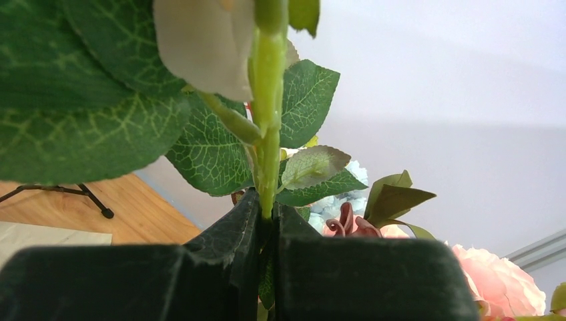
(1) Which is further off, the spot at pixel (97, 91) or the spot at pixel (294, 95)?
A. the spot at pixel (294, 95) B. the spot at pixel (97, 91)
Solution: A
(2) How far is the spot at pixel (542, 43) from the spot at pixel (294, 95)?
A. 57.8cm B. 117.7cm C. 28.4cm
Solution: A
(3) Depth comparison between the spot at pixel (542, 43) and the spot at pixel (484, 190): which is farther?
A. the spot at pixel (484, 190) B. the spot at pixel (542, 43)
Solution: A
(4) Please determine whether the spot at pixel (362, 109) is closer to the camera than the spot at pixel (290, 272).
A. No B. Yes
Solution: A
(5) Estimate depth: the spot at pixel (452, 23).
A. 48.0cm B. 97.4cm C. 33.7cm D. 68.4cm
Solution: A
